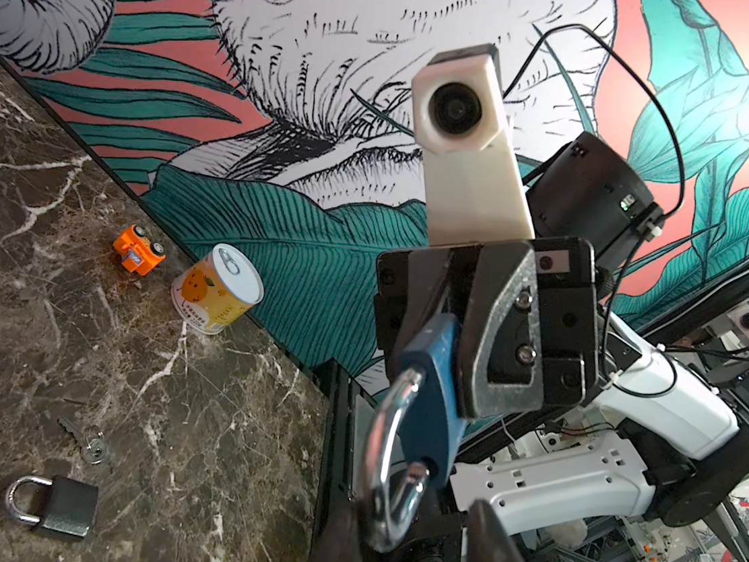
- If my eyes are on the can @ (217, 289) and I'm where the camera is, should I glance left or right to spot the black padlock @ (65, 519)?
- Left
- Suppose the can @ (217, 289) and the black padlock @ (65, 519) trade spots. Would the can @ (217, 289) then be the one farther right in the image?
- No
